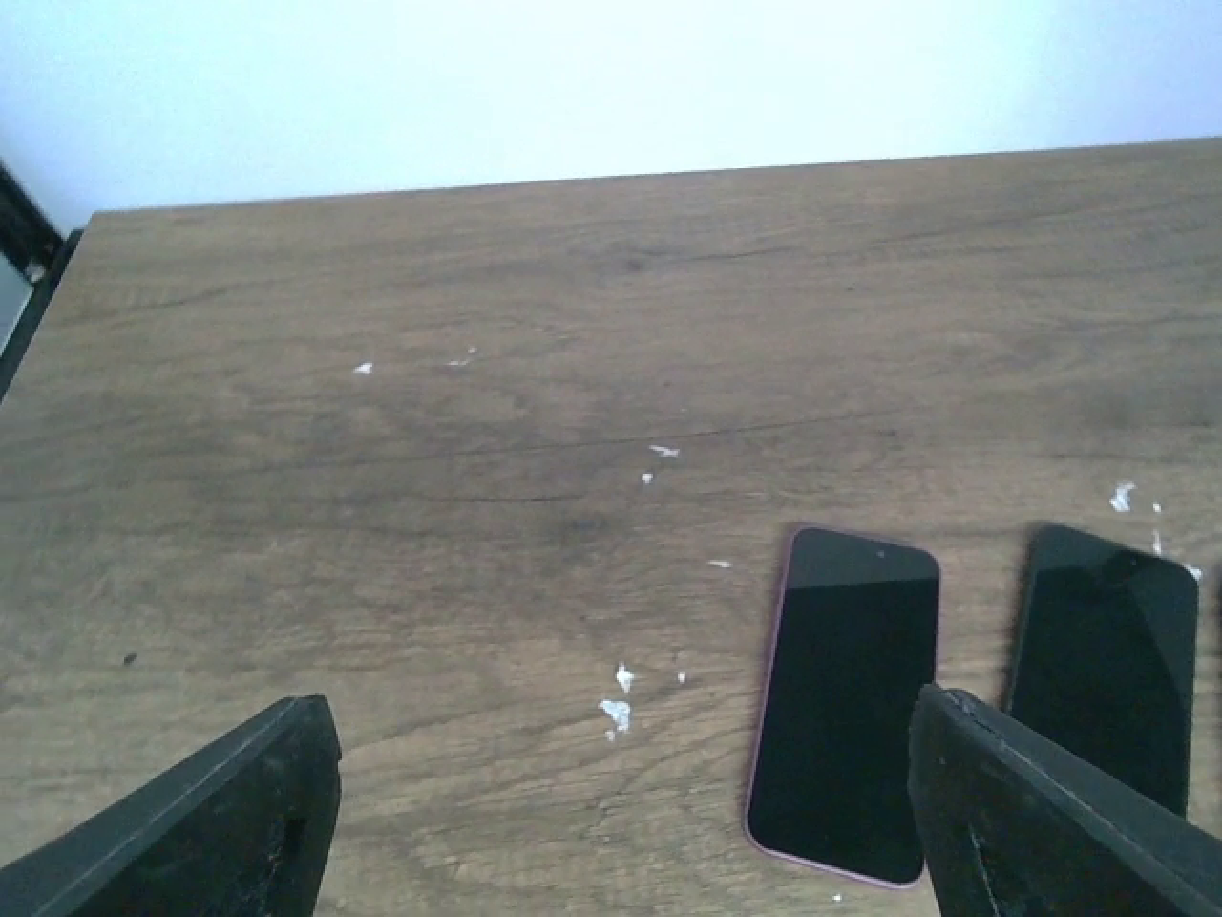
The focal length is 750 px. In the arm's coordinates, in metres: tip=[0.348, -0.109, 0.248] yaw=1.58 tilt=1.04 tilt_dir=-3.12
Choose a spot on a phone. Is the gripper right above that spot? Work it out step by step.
Phone: pixel (854, 644)
Where the gripper would land: (636, 900)
Gap right in the image ~ 0.100 m
Gap up in the image ~ 0.099 m
Image right, in the arm's axes = (cos(yaw), sin(yaw)) = (cos(1.58), sin(1.58)) = (-0.009, 1.000)
Image up, in the arm's axes = (-sin(yaw), cos(yaw)) = (-1.000, -0.009)
Move = gap right * image right + gap up * image up = 0.100 * (-0.009, 1.000) + 0.099 * (-1.000, -0.009) = (-0.100, 0.099) m
Goal = tip + move = (0.348, -0.109) + (-0.100, 0.099) = (0.248, -0.010) m
Length of the move = sqrt((-0.100)**2 + 0.099**2) = 0.141 m
Lined up (within 0.02 m)? 0.141 >= 0.02, so no
